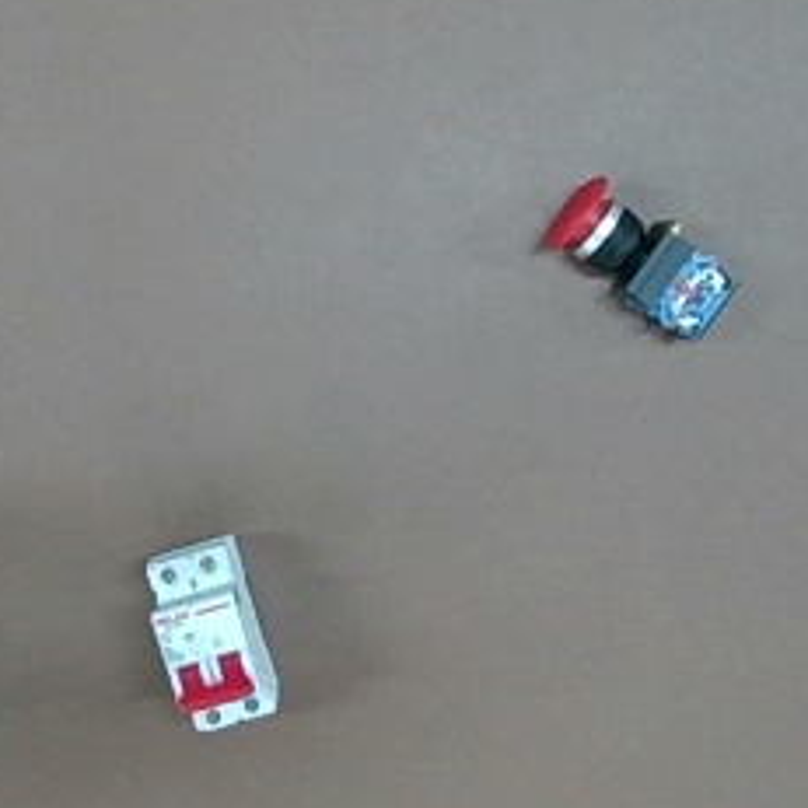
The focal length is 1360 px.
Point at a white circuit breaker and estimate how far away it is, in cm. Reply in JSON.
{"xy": [222, 676], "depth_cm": 55.8}
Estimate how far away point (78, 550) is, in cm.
62.1
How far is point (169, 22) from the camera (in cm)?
60.0
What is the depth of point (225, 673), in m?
0.558
